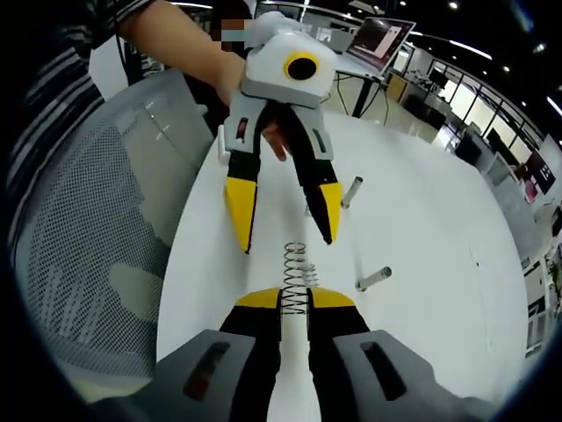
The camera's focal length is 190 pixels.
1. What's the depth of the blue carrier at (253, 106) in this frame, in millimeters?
I can't find the blue carrier in this picture.
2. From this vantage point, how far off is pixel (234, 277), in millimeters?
The camera is 189 mm from pixel (234, 277).
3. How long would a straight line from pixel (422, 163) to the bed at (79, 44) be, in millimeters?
This photo doesn't show any bed.
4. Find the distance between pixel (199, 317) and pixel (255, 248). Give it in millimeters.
Around 106 mm, point to point.
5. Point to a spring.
(293, 280)
